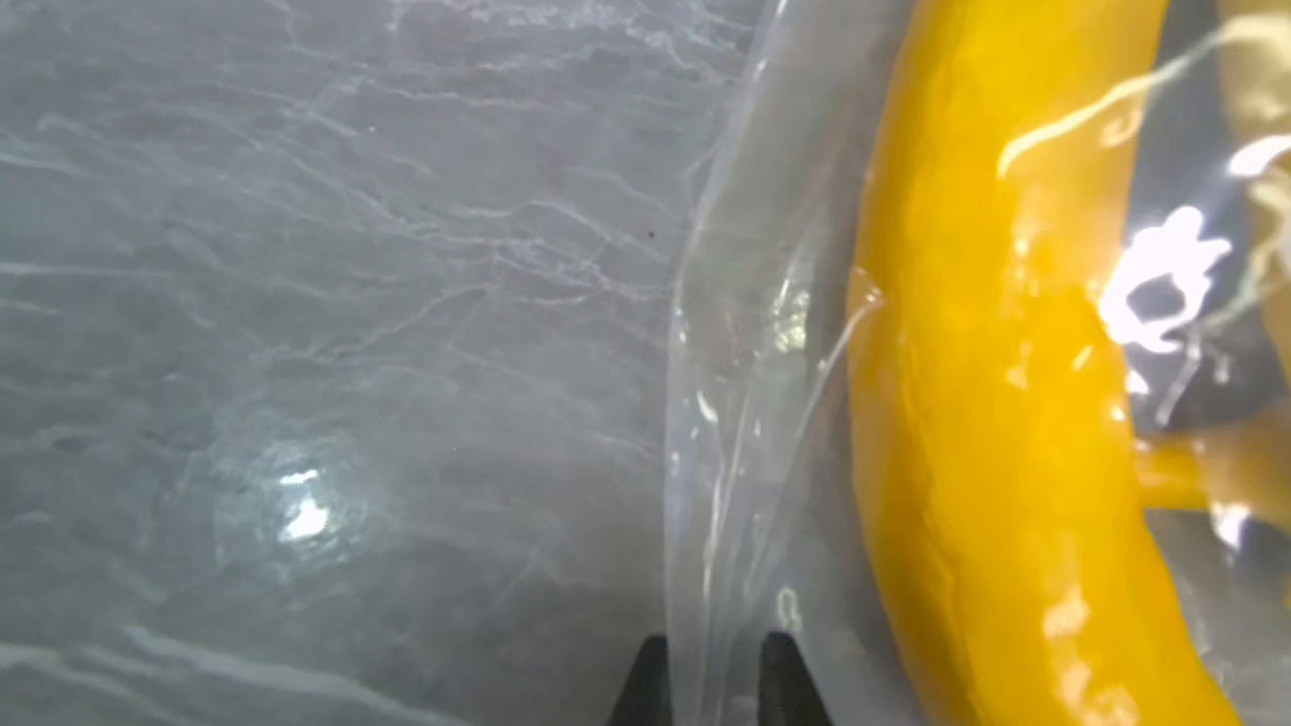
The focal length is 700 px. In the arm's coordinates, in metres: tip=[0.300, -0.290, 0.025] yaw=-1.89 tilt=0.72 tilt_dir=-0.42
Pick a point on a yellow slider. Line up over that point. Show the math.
Yellow slider: pixel (1024, 581)
Spot straight below the gripper: (719, 657)
Error right in the image ≈ 0.035 m
Error up in the image ≈ 0.013 m
Image right, in the arm's axes = (cos(yaw), sin(yaw)) = (cos(-1.89), sin(-1.89)) = (-0.314, -0.949)
Image up, in the arm's axes = (-sin(yaw), cos(yaw)) = (0.949, -0.314)
Move = error right × image right + error up × image up = 0.035 × (-0.314, -0.949) + 0.013 × (0.949, -0.314) = (0.001, -0.037) m
New position = tip + move = (0.300, -0.290) + (0.001, -0.037) = (0.301, -0.327) m
Distance to move = √(0.001² + (-0.037)²) = 0.037 m
Lined up already (within 0.02 m)? 0.037 ≥ 0.02, so no
